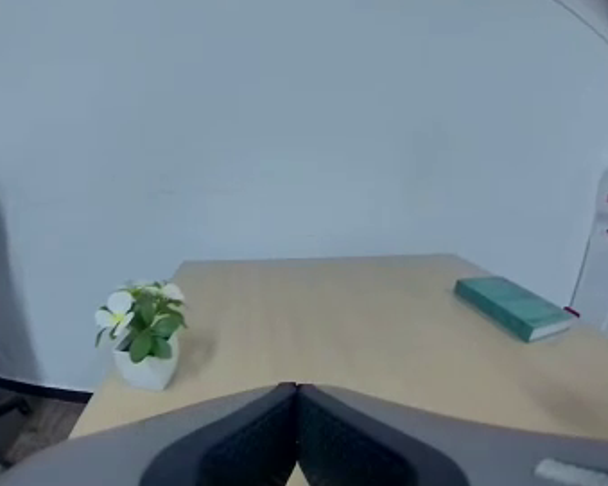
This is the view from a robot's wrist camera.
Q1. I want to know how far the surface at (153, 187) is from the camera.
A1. 81.7 cm.

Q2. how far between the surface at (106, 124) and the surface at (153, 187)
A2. 26.8 cm.

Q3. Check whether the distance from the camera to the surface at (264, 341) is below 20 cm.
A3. No.

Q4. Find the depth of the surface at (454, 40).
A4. 85.2 cm.

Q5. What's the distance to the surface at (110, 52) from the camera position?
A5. 67.1 cm.

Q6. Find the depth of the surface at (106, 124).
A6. 73.2 cm.

